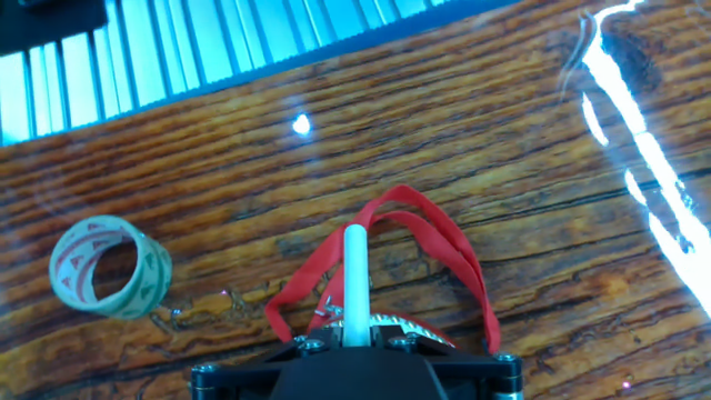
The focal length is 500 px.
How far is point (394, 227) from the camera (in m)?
0.509
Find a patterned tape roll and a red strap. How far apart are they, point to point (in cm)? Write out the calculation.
Patterned tape roll: at (104, 231), depth: about 48.6 cm
Red strap: at (442, 240), depth: about 48.4 cm
Offset across the image: about 32.6 cm
Depth offset = 48.6 - 48.4 = 0.2 cm
Total distance = sqrt(offset across the image^2 + depth offset^2) = sqrt(32.6^2 + 0.2^2) = 32.6 cm
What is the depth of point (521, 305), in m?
0.474
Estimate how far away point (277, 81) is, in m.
0.578
